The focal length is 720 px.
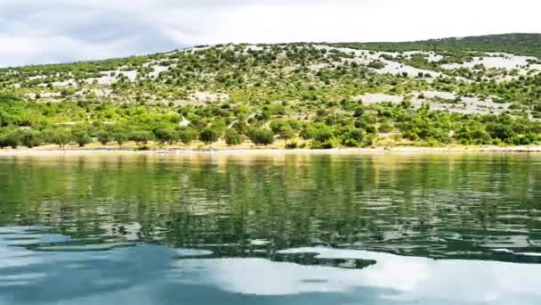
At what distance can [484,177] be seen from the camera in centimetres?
4162

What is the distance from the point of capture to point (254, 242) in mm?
18344

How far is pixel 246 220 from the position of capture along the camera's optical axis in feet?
73.3

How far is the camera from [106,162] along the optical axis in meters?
62.0

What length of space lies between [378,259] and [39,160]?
2312 inches

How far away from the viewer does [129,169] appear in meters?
50.4

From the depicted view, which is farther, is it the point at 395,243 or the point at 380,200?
the point at 380,200

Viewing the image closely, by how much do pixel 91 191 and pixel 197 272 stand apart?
19.4m

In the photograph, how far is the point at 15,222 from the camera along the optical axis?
22.5 meters

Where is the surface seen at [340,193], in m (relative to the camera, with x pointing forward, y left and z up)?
(31.81, -3.08, -1.79)

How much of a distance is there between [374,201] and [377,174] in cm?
1673

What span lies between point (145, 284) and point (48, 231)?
7848 mm

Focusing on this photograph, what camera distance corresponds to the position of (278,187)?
114 feet

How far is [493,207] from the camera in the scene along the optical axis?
86.3 ft

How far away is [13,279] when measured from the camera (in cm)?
1438

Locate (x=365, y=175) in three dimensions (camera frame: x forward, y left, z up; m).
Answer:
(44.06, -5.79, -1.39)

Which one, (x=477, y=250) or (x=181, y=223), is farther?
(x=181, y=223)

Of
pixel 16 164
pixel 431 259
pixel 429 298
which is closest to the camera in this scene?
pixel 429 298

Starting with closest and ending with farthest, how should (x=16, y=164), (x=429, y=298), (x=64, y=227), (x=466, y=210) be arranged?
(x=429, y=298) < (x=64, y=227) < (x=466, y=210) < (x=16, y=164)

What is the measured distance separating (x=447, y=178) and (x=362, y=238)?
2351 cm

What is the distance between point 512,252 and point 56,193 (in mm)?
21507

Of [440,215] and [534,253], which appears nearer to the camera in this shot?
[534,253]

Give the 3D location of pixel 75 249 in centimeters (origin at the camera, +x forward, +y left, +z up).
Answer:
(1767, 479, -237)
